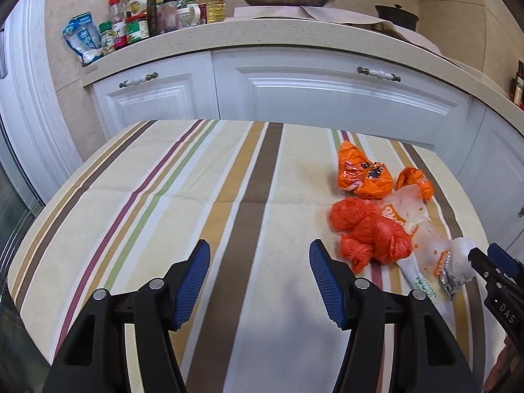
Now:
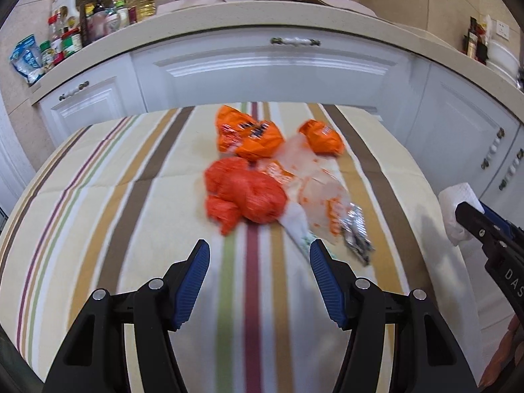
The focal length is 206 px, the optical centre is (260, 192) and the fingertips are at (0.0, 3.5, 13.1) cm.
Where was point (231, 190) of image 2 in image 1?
[371, 234]
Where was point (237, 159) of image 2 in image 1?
[369, 202]
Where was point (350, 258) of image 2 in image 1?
[441, 294]
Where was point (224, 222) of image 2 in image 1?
[361, 263]
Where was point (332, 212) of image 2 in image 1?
[441, 260]
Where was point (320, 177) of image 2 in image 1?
[429, 226]
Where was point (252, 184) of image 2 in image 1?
[393, 232]
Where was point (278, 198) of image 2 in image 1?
[409, 246]
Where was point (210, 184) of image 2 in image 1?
[339, 222]
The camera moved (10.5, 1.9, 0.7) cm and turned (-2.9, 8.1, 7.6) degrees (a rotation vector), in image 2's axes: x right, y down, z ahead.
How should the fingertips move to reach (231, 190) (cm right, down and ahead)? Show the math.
Same point in image 1: (371, 234)
Lens distortion: too large to triangulate
Depth by eye ≈ 17.0 cm
Right of the camera = (x - centre x) * depth / focal length = (231 - 260) * 17.0 / 206 = -2.4 cm
Down from the camera = (y - centre y) * depth / focal length = (190 - 192) * 17.0 / 206 = -0.2 cm
From the fingertips = (right, down, depth) - fingertips = (-2.4, -0.2, 17.0) - (0.0, 3.5, 13.1) = (-2.4, -3.7, 3.9) cm
Between the fingers? no
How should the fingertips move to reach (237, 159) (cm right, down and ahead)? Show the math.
Same point in image 1: (369, 202)
Lens distortion: too large to triangulate
Depth by eye ≈ 19.1 cm
Right of the camera = (x - centre x) * depth / focal length = (237 - 260) * 19.1 / 206 = -2.1 cm
Down from the camera = (y - centre y) * depth / focal length = (159 - 192) * 19.1 / 206 = -3.1 cm
From the fingertips = (right, down, depth) - fingertips = (-2.1, -3.1, 19.1) - (0.0, 3.5, 13.1) = (-2.1, -6.6, 6.0) cm
Between the fingers? no
